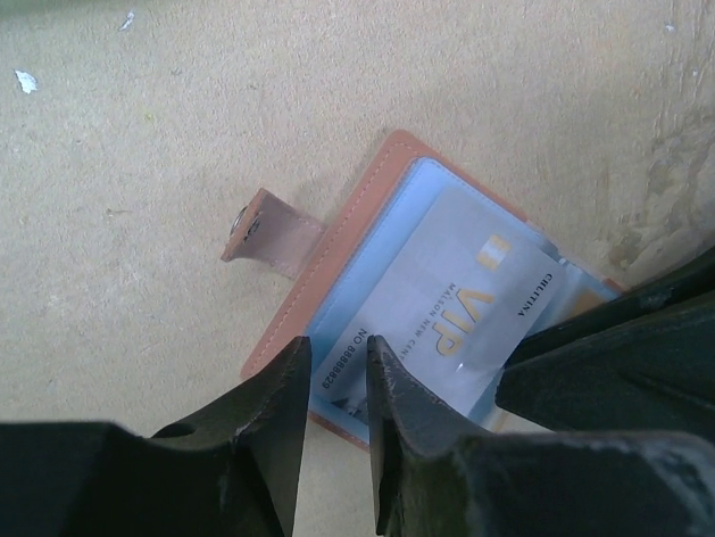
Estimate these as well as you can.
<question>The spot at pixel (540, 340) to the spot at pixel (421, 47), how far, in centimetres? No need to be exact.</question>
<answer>11</answer>
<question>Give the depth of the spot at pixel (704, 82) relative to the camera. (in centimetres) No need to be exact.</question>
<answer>17</answer>
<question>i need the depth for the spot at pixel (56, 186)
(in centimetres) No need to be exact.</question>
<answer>14</answer>
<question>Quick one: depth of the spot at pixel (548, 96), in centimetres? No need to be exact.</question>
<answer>16</answer>
